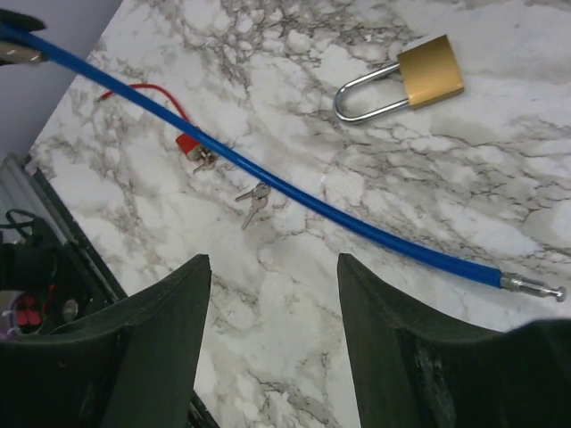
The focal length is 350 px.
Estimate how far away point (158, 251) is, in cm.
42.3
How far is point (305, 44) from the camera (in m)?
0.39
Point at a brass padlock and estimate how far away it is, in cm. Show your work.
Location: (429, 67)
Opposite edges: (334, 108), (456, 63)
Size in pixels = √((456 − 334)² + (108 − 63)²) = 130 px
Real size ≈ 11.4 cm
Distance = focal length × real size ÷ size in pixels = 350 × 11.4 ÷ 130 = 30.7 cm
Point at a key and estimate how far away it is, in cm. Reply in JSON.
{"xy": [259, 204], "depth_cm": 37.3}
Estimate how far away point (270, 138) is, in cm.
38.6
